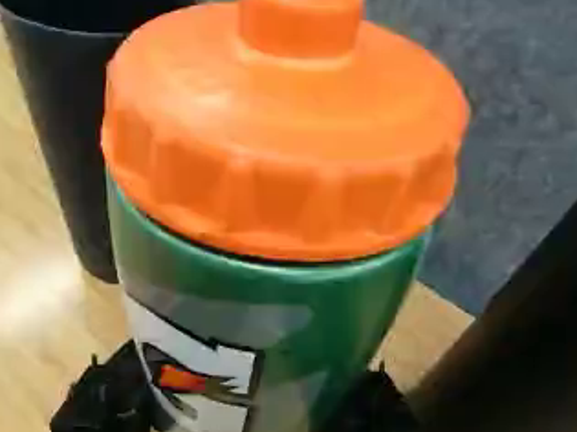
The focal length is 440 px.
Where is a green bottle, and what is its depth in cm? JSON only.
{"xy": [283, 134], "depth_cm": 6.0}
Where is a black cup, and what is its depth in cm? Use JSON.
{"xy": [66, 8], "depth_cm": 22.2}
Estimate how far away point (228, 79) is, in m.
0.065
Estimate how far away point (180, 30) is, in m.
0.075
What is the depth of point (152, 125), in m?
0.062
